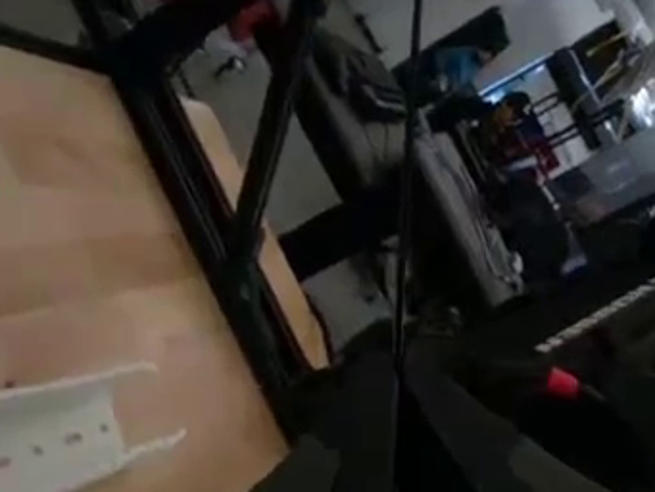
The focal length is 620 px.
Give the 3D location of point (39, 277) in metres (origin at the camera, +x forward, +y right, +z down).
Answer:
(0.392, -0.181, 0.020)

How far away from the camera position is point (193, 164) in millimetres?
607

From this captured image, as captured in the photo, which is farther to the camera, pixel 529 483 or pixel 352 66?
pixel 352 66

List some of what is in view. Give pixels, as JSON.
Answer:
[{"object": "strap", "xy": [404, 283]}]

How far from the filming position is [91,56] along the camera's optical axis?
561 mm

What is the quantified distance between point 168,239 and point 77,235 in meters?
0.109

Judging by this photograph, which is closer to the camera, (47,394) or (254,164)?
(47,394)

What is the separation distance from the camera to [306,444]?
0.232 feet

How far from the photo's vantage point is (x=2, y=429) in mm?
318

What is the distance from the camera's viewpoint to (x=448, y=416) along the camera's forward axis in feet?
0.258

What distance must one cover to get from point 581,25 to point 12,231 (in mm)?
4618

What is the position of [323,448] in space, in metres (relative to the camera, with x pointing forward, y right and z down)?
(0.070, 0.000, 0.023)

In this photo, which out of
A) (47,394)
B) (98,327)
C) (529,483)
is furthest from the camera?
(98,327)

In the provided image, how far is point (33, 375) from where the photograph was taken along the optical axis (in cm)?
35.3

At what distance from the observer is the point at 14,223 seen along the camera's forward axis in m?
0.396

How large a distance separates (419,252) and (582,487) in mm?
862

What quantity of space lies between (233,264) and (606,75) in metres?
4.223

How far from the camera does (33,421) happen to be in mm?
336
